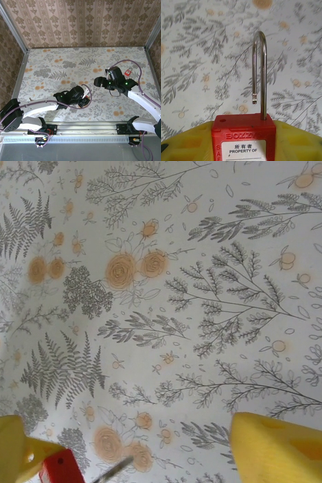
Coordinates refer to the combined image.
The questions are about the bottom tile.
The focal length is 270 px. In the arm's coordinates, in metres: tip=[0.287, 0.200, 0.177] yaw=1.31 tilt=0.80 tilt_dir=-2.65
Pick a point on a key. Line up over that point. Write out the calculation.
Key: pixel (64, 471)
Spot straight below the gripper: (237, 383)
Offset right in the image ≈ -0.091 m
Offset up in the image ≈ -0.052 m
Image right, in the arm's axes = (cos(yaw), sin(yaw)) = (cos(1.31), sin(1.31)) = (0.258, 0.966)
Image up, in the arm's axes = (-sin(yaw), cos(yaw)) = (-0.966, 0.258)
Move = offset right × image right + offset up × image up = -0.091 × (0.258, 0.966) + (-0.052) × (-0.966, 0.258) = (0.027, -0.101) m
Target = tip + move = (0.287, 0.200) + (0.027, -0.101) = (0.314, 0.099) m
Distance to move = √(0.027² + (-0.101)²) = 0.105 m
Lined up already (within 0.02 m)? 0.105 ≥ 0.02, so no
